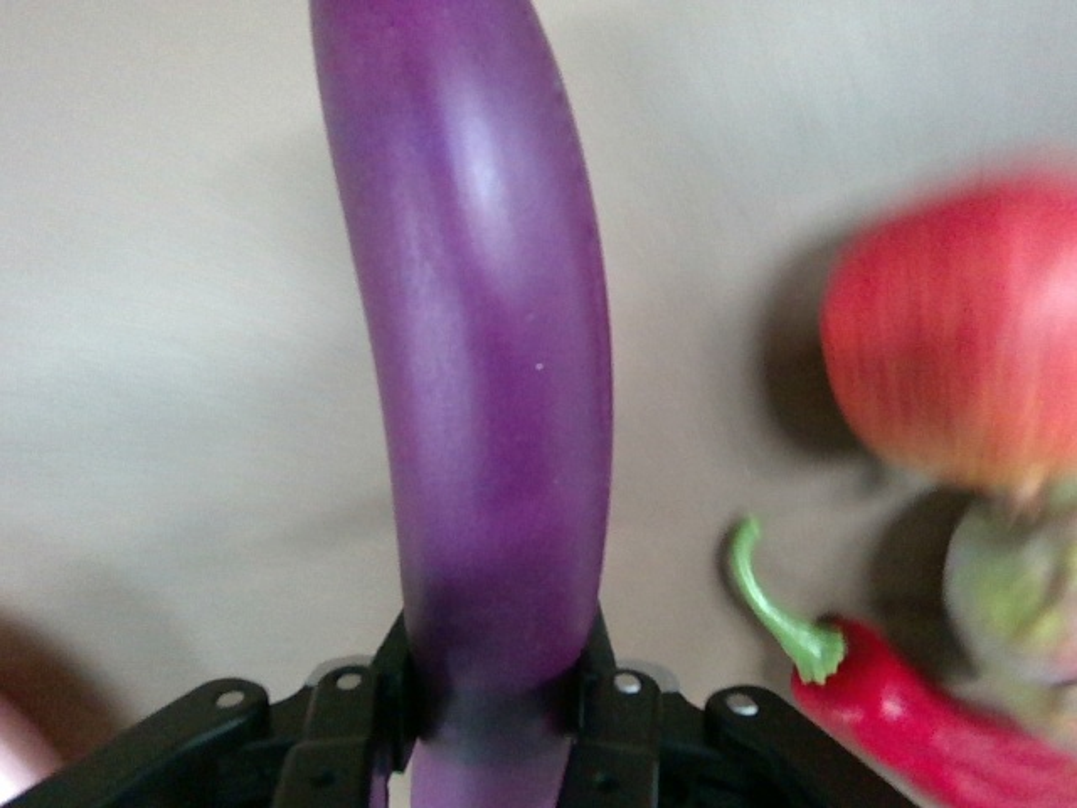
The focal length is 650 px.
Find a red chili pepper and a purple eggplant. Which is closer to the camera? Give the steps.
Red chili pepper: at (963, 756), depth: about 19.4 cm
Purple eggplant: at (458, 159), depth: about 8.5 cm
Depths: 8.5 < 19.4
Answer: purple eggplant
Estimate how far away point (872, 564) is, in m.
0.220
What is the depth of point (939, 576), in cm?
22.1
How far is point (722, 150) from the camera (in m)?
0.187
